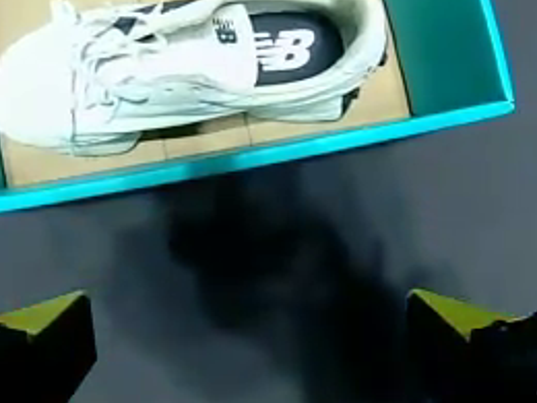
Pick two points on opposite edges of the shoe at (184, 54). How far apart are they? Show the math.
True span ~ 7.7 cm
Endpoints: (180, 0), (189, 123)
Span in the image = sqrt((189 - 180)**2 + (123 - 0)**2) = 123 px
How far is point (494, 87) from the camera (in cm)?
24.0
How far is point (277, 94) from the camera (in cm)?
26.2
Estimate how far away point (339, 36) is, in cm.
31.0
